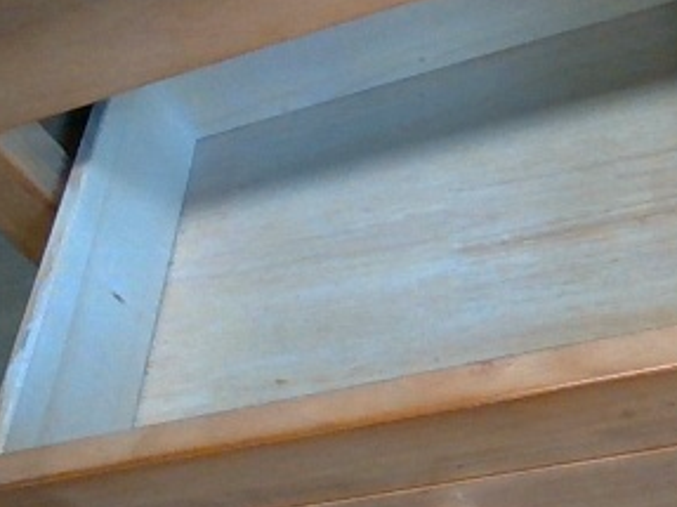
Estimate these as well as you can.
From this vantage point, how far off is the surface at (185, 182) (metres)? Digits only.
0.546
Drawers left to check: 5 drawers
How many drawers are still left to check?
There are 5 drawers left to check.
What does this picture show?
It shows an empty, pulled-out wooden drawer with an orange-brown front edge and a pale interior that looks bluish in the light.
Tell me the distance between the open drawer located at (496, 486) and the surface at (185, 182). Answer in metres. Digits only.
0.322
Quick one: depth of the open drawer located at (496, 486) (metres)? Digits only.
0.273
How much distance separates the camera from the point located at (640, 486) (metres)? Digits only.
0.267
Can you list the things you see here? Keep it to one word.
Drawer
